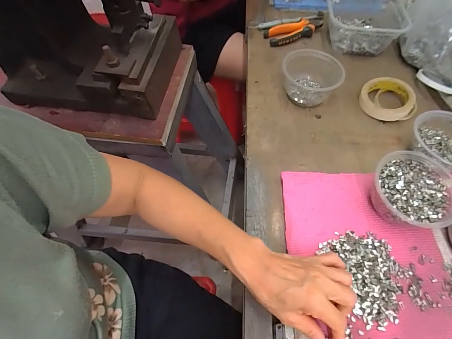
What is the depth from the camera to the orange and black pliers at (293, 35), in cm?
62.2
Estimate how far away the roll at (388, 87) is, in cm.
51.7
